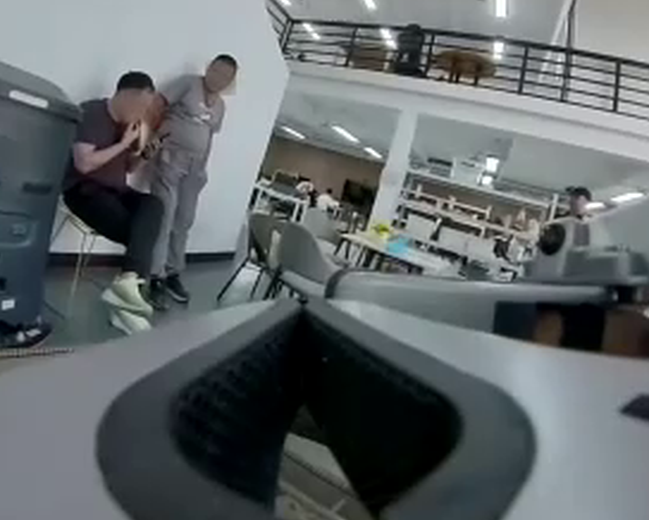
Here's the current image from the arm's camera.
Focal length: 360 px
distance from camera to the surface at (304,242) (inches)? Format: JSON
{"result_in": 82.2}
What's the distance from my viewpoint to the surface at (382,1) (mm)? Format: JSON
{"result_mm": 6070}
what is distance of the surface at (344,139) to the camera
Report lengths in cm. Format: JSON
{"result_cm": 654.9}
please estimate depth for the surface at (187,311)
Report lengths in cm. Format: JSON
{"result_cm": 239.2}
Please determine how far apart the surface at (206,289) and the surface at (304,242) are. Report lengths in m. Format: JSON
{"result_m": 1.142}
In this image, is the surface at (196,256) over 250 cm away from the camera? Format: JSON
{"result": true}
